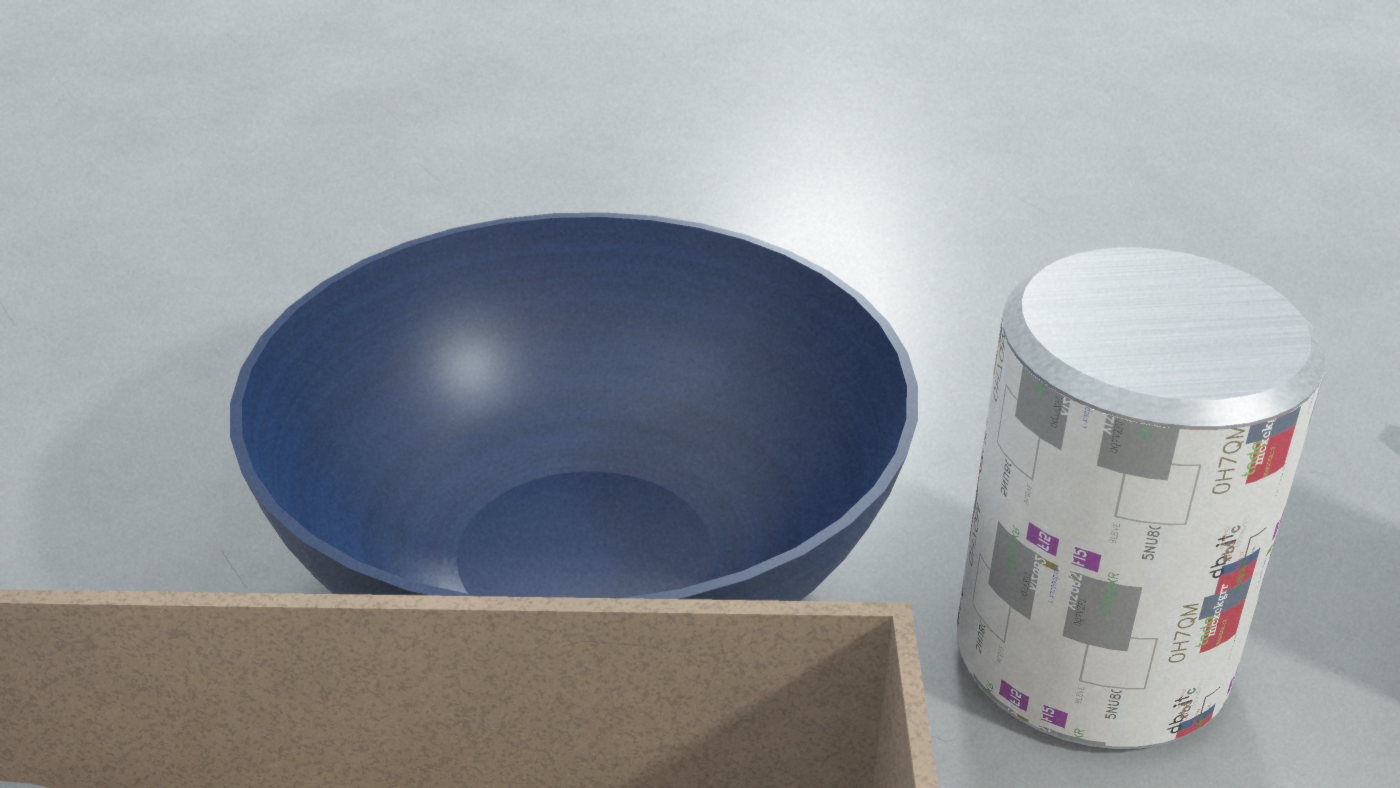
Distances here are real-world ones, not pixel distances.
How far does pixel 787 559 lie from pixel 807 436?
10.8cm

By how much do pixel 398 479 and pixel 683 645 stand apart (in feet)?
0.512

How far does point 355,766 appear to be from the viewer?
36.7 centimetres

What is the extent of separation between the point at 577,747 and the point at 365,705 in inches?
1.92

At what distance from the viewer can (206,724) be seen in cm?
35.9

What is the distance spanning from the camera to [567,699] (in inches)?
13.92

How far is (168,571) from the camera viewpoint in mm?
458

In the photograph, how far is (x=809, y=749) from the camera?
1.189 ft

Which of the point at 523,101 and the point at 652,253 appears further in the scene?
the point at 523,101

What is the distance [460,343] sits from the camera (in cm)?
49.6

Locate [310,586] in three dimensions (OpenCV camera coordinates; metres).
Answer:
(-0.111, 0.055, 0.454)

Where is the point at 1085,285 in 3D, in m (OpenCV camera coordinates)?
(0.093, -0.026, 0.383)

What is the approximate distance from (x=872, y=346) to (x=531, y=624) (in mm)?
155

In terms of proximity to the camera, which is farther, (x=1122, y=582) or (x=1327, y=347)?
(x=1327, y=347)

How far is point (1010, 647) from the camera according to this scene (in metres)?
0.401

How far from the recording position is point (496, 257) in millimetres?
497

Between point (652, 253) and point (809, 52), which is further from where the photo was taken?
point (809, 52)
